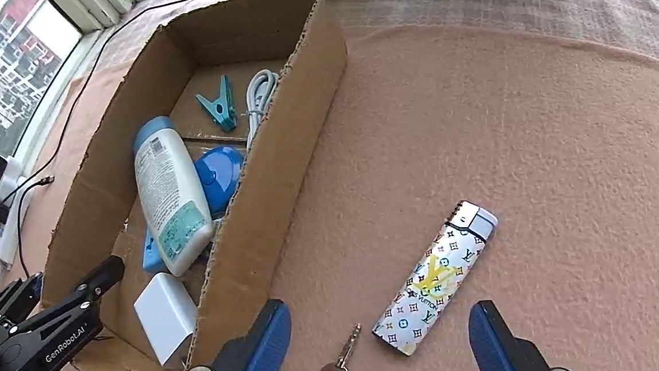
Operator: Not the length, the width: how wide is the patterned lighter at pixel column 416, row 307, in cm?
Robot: Approx. 2.3 cm.
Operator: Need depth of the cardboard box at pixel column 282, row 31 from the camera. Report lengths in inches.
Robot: Approx. 9.2 in.
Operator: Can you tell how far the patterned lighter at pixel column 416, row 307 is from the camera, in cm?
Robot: Approx. 16.4 cm.
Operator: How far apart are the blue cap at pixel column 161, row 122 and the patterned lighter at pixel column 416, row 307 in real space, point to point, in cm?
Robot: Approx. 22.0 cm.
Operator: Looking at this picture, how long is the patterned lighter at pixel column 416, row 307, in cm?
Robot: Approx. 8.1 cm.
